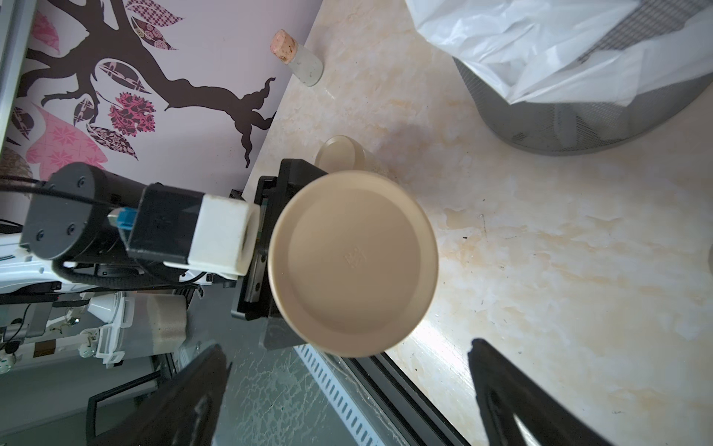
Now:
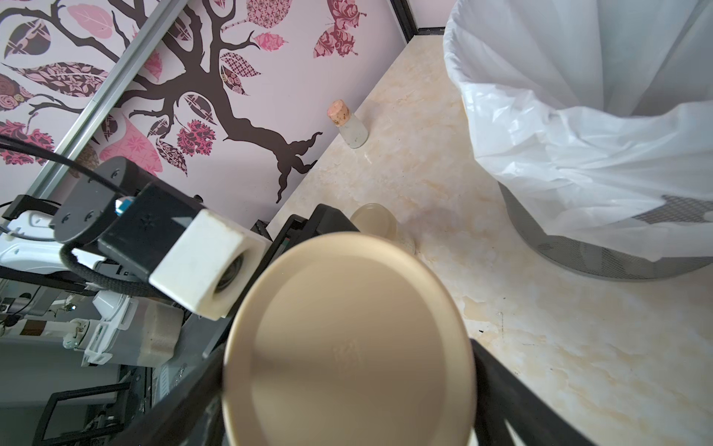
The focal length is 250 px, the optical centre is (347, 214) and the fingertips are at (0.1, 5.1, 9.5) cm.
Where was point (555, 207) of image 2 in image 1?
[515, 67]
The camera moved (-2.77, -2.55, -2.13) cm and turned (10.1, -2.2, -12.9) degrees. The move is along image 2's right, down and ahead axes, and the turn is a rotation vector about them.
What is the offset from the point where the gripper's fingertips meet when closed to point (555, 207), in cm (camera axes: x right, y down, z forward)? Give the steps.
Same point in image 1: (515, 67)
Lens distortion: small, but non-square pixels can throw off triangulation
Depth by eye ≈ 16.8 cm
Right of the camera = (x - centre x) × depth / focal length = (555 - 347) × 16.8 / 250 = 14.0 cm
Down from the camera = (y - centre y) × depth / focal length = (207 - 214) × 16.8 / 250 = -0.5 cm
Offset = (right, down, depth) - fingertips = (14.0, -0.5, 16.8) - (0.1, 5.1, 9.5) = (13.9, -5.6, 7.3) cm
Would closing now pinch that exact spot? no
